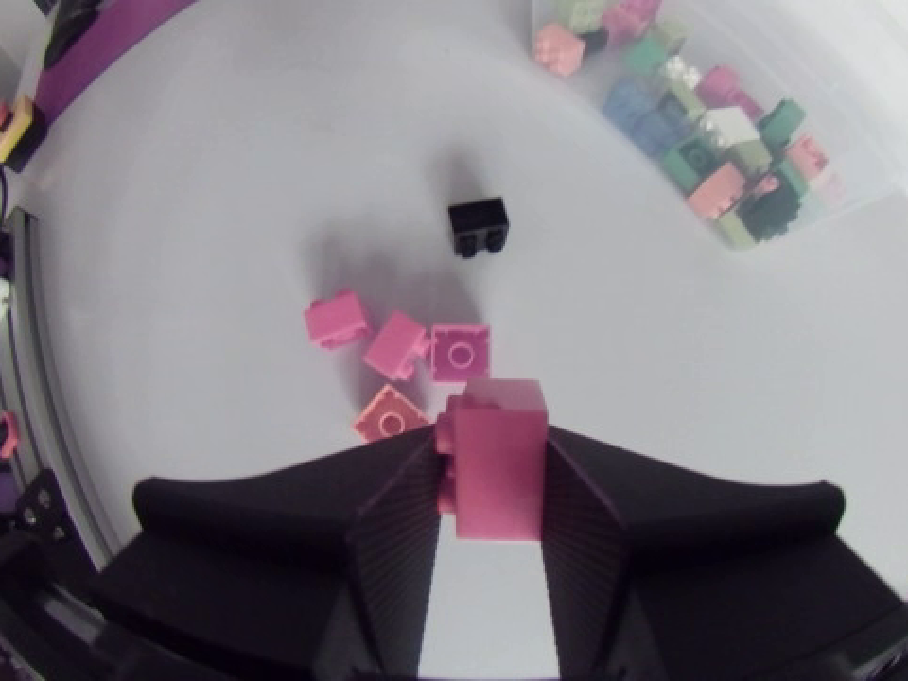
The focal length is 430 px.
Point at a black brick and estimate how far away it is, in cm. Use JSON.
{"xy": [481, 226], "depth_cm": 23.2}
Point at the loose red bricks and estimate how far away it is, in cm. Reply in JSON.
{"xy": [396, 345], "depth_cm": 21.5}
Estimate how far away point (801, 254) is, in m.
0.283
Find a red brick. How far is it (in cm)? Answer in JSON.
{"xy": [496, 464], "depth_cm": 8.8}
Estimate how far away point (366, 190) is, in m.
0.267
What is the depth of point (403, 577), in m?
0.061
